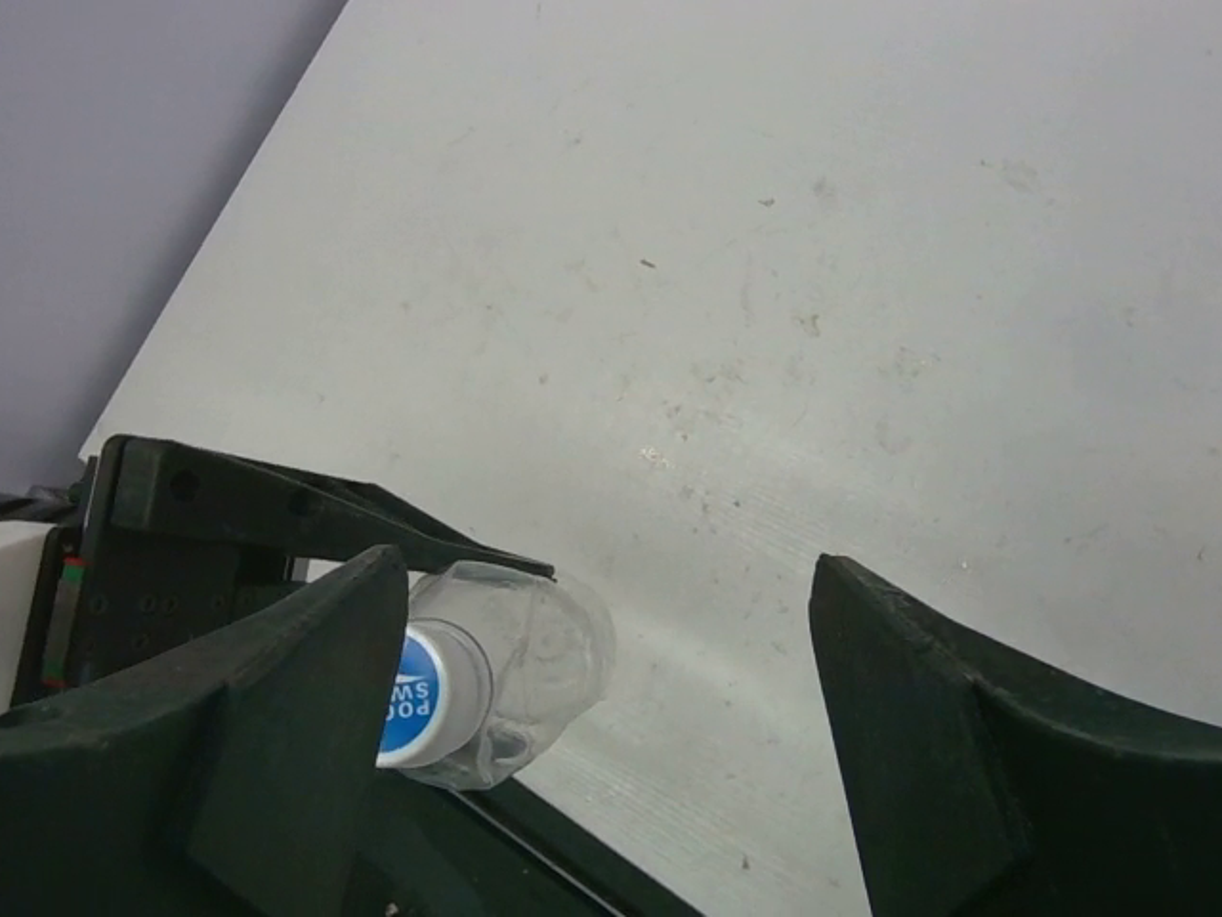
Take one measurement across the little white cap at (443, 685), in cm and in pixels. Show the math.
Physical size ≈ 2.9 cm
Edge pixels: (426, 765), (456, 627)
Size in pixels = √((456 − 426)² + (765 − 627)²) = 141 px
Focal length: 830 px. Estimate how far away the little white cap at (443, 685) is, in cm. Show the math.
Depth = focal length × physical size ÷ size in pixels = 830 × 2.9 ÷ 141 = 17.1 cm
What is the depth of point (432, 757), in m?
0.173
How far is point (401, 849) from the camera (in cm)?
54.0
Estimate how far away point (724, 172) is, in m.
0.590
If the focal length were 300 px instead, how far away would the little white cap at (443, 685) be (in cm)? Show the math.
Depth = focal length × physical size ÷ size in pixels = 300 × 2.9 ÷ 141 = 6.2 cm
